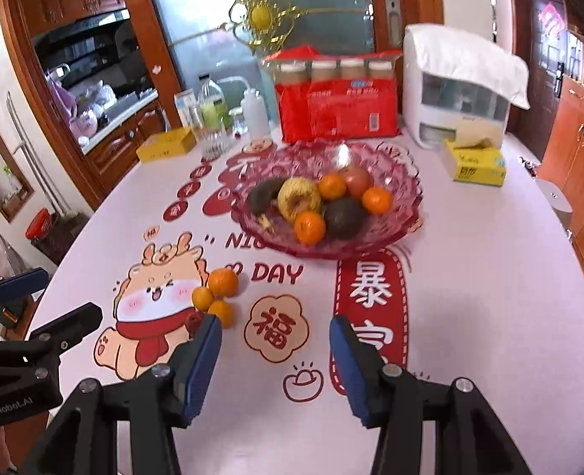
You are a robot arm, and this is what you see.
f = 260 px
| point (470, 351) vs point (345, 123) farther | Point (345, 123). |
| point (94, 326) camera depth | 11.9 centimetres. |
| worktop position in the image | (485, 300) |
